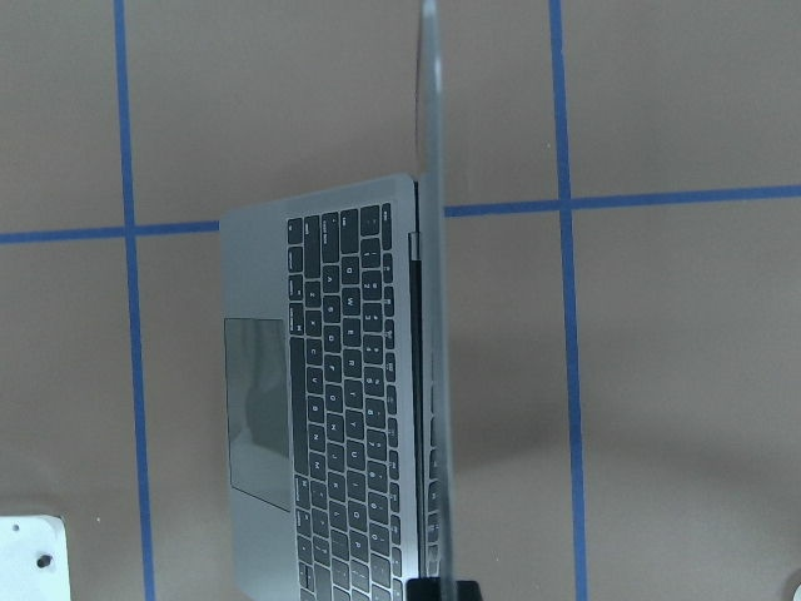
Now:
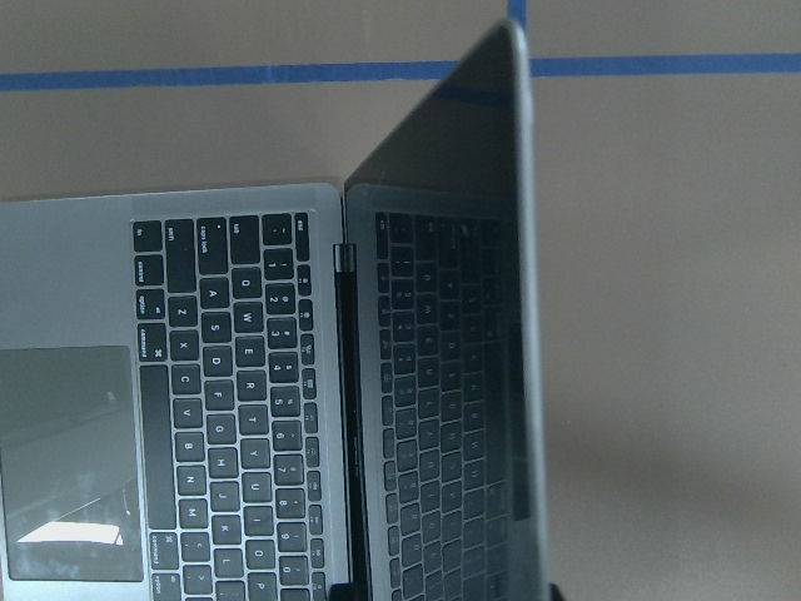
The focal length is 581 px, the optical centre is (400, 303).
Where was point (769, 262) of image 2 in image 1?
[729, 317]
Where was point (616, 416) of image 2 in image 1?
[640, 417]
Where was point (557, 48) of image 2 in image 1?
[589, 191]
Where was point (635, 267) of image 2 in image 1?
[646, 323]
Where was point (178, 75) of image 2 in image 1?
hidden
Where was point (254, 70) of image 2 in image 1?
hidden
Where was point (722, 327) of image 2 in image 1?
[703, 358]
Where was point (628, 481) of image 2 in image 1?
[650, 458]
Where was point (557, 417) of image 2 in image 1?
[603, 420]
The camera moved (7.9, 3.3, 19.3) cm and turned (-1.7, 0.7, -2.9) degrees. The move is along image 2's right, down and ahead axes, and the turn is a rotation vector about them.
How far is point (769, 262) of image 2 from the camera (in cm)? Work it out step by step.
In image 1: (729, 317)
Lens distortion: small
Corrected for the turn = (729, 317) rotated by (1.7, -0.7, 2.9) degrees = (719, 316)
Disparity in y = 316 - 262 = 54 px
Pixels from centre = 316 - 303 = 13 px
Depth = (focal length * move down - pixels from centre * move ahead) / disparity = (581 * 3.3 - 13 * 19.3) / 54 = (1917.3 - 250.9) / 54 = 1666.4 / 54 = 30.9 cm
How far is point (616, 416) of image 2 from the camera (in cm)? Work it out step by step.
In image 1: (640, 417)
Lens distortion: small
Corrected for the turn = (640, 417) rotated by (1.7, -0.7, 2.9) degrees = (625, 410)
Disparity in x = 625 - 616 = 9 px, too small to triangulate
Estimated depth ~ 31.6 cm
